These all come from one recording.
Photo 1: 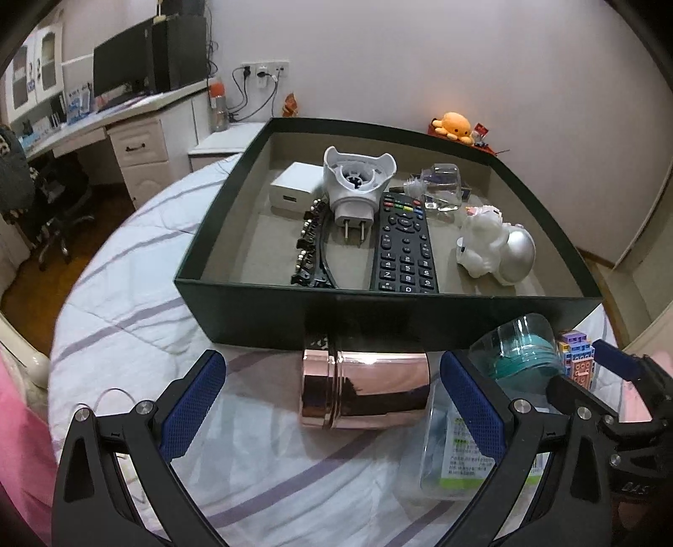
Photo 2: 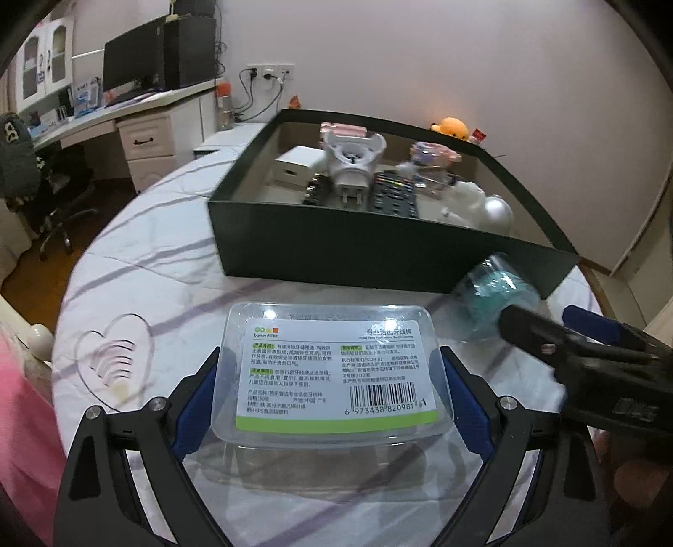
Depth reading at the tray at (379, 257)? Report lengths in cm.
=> It's roughly 14.4 centimeters from the lens.
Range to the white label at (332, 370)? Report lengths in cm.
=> About 8.9 centimeters.
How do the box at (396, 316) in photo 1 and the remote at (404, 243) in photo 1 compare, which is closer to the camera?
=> The box, it seems.
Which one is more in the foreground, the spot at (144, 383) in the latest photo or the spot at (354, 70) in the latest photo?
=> The spot at (144, 383) in the latest photo is closest.
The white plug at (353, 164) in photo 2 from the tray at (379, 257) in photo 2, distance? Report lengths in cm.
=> Approximately 10.9 centimeters.
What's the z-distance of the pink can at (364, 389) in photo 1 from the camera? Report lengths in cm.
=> Estimated at 9.1 centimeters.
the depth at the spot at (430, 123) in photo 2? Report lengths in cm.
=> It's about 113.7 centimeters away.
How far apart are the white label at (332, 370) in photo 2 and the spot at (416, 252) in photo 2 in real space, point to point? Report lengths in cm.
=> Somewhere around 8.5 centimeters.
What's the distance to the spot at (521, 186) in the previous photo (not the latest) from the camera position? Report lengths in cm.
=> The spot at (521, 186) in the previous photo (not the latest) sits about 21.5 centimeters away.
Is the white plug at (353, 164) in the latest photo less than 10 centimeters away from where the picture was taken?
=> no
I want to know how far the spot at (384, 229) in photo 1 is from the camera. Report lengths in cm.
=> Estimated at 18.7 centimeters.
